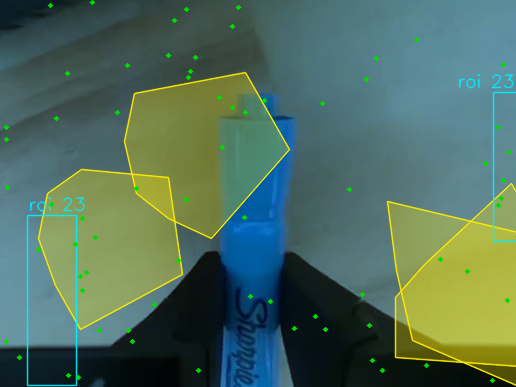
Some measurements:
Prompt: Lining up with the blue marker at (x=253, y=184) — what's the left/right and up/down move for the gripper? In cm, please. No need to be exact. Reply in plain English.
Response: The horizontal and vertical correction to target the blue marker at (x=253, y=184) is 0 centimetres left and 3 centimetres up.

